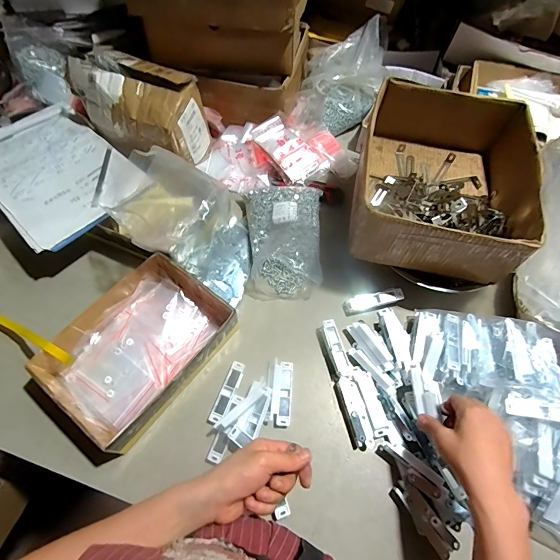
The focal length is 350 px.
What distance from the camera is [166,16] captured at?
631 mm

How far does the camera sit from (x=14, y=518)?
0.66 meters

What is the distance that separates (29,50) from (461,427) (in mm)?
1022

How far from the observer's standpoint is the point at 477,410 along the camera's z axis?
0.42 m

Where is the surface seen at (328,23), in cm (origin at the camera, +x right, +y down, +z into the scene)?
(11.7, -62.0, 84.8)

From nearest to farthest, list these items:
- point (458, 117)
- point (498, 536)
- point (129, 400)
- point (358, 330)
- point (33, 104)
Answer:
point (498, 536) → point (129, 400) → point (358, 330) → point (458, 117) → point (33, 104)

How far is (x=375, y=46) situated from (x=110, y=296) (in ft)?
2.43

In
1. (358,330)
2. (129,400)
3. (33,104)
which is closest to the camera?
(129,400)

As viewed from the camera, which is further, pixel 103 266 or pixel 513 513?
pixel 103 266

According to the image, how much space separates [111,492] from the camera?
18.64 inches

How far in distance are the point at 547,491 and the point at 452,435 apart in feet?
0.54

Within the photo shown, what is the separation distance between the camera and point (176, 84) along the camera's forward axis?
0.64 metres

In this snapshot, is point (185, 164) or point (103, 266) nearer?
point (185, 164)

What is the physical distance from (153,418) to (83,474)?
0.353 ft

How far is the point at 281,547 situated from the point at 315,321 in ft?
1.06

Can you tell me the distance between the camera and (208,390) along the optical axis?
1.789ft

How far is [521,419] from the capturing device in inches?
19.06

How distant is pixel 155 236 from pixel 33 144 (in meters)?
0.33

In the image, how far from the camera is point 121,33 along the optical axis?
2.381 feet

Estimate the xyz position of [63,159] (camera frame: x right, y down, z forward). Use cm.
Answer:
(-39.6, -22.1, 64.2)

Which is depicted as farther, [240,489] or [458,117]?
[458,117]

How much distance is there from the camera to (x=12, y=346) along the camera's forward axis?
573 mm

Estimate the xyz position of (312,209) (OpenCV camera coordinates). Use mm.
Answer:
(61, -131, 654)
